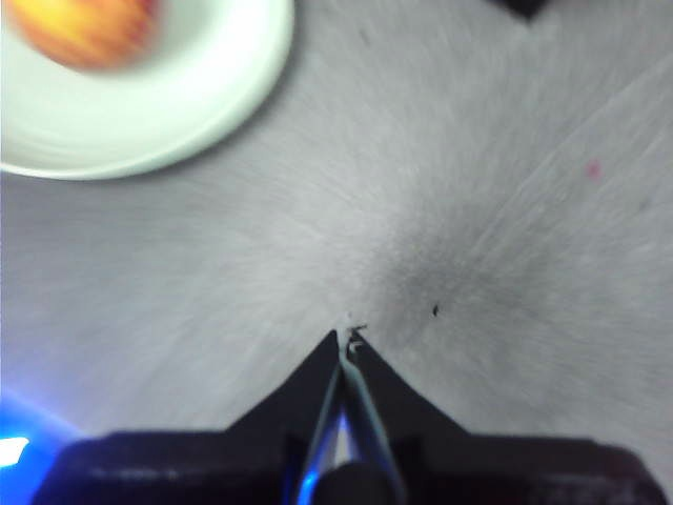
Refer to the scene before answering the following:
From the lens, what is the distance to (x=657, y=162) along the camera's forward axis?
11.76 inches

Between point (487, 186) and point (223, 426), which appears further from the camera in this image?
point (487, 186)

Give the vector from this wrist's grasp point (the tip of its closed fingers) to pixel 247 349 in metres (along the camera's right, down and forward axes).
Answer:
(-0.047, 0.022, 0.097)

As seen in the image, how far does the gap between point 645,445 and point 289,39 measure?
0.298 m

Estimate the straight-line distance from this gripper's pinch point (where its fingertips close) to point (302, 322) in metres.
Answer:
0.108

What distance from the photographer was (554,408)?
9.85 inches

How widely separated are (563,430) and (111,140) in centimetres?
27.7

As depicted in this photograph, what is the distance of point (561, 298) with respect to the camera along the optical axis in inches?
10.48

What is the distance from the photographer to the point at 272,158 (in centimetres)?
25.7

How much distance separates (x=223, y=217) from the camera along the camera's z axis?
9.64 inches

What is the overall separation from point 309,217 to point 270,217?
20mm

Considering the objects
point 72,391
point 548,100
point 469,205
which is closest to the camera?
point 72,391

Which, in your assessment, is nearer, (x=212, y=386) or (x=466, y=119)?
(x=212, y=386)

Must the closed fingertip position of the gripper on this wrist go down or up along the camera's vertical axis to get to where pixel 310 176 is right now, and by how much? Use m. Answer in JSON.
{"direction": "up", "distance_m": 0.067}

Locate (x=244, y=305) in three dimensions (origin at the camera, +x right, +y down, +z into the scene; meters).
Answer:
(-0.050, 0.027, 0.236)

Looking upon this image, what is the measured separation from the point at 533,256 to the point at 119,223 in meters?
0.222

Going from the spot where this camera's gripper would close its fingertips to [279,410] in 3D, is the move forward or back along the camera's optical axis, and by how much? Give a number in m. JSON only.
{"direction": "back", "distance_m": 0.048}

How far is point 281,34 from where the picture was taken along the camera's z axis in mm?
272

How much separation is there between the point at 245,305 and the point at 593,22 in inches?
11.43

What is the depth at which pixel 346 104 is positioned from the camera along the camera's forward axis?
272 mm

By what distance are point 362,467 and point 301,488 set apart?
10 mm

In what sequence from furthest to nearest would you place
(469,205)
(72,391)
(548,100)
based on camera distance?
(548,100) → (469,205) → (72,391)

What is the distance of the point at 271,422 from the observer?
0.082 metres

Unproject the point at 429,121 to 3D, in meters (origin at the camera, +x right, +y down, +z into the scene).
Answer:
(0.050, -0.076, 0.278)

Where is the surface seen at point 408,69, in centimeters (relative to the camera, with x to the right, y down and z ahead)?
(3.8, -10.8, 28.4)

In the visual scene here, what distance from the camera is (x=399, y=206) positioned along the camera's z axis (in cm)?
26.3
